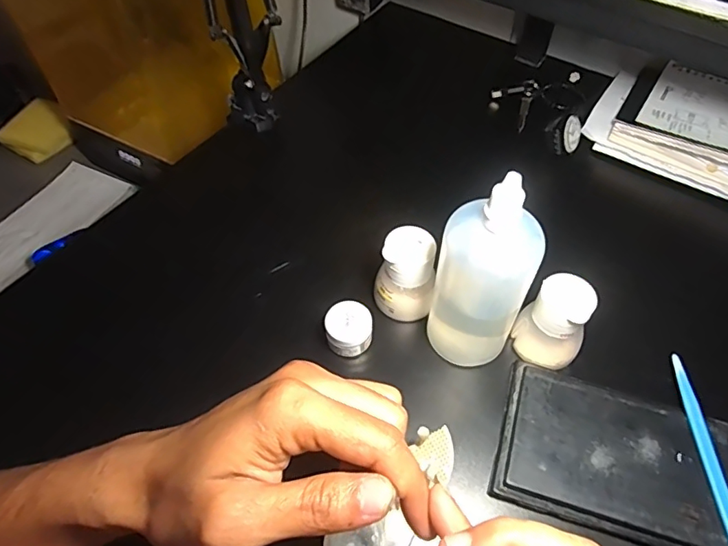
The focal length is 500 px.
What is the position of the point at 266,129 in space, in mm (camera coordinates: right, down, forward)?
(-101, -150, 534)

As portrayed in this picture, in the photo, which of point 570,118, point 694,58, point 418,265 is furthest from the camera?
point 570,118

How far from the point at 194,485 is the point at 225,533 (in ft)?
0.081

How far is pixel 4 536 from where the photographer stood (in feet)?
0.757

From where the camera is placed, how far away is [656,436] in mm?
315

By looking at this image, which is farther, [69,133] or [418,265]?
[69,133]

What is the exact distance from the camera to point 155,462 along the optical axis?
0.222 metres

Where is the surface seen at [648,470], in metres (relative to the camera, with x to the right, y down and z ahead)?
(0.181, 0.125, 0.303)

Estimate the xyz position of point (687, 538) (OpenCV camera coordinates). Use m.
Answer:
(0.191, 0.157, 0.280)

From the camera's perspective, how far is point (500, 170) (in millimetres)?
539

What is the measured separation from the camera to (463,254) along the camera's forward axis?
0.972 ft

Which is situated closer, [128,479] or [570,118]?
[128,479]

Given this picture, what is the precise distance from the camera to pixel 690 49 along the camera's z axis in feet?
1.287

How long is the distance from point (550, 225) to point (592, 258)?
5.9 centimetres

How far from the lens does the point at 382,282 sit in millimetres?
376

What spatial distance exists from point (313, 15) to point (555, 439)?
0.693 metres

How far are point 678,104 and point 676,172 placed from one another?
8.2 centimetres

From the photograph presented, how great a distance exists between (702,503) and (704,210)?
31.2 centimetres

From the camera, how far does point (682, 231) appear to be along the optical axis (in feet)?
1.622

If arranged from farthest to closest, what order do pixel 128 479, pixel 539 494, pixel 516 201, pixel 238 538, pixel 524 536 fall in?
pixel 539 494, pixel 516 201, pixel 128 479, pixel 238 538, pixel 524 536

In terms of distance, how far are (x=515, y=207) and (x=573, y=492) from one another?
0.594 ft

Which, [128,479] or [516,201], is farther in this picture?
[516,201]

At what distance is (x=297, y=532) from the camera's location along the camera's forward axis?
0.621 ft
